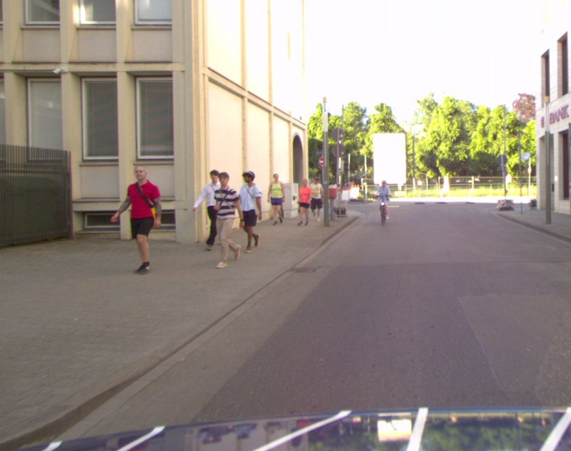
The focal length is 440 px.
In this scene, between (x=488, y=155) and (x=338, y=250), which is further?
(x=488, y=155)

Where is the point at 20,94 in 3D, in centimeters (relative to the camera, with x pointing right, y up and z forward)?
(-593, 322, 1287)

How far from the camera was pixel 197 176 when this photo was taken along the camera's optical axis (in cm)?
1169

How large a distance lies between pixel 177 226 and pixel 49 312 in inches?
197

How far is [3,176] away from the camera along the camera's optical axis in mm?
10787

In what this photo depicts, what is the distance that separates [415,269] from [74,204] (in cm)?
848

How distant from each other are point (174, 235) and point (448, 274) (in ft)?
22.6

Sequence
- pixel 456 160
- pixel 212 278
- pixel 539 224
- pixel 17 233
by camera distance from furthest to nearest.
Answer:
1. pixel 456 160
2. pixel 539 224
3. pixel 17 233
4. pixel 212 278

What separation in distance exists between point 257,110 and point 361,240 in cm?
610

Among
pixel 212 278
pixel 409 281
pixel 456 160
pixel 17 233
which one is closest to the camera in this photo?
pixel 409 281

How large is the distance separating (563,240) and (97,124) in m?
14.1

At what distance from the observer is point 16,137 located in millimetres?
12826

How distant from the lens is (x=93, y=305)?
727 cm

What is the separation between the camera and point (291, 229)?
1532 cm

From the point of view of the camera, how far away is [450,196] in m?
38.3

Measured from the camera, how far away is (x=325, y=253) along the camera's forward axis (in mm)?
11316

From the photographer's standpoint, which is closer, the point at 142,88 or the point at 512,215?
the point at 142,88

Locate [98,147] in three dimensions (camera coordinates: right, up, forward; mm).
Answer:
(-5189, 2440, 15500)

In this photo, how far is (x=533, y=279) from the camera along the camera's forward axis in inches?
268

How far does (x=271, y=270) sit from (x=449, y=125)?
39618mm

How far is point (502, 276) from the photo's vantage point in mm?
7099

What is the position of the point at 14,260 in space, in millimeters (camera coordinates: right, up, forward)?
(-4795, -583, 10543)
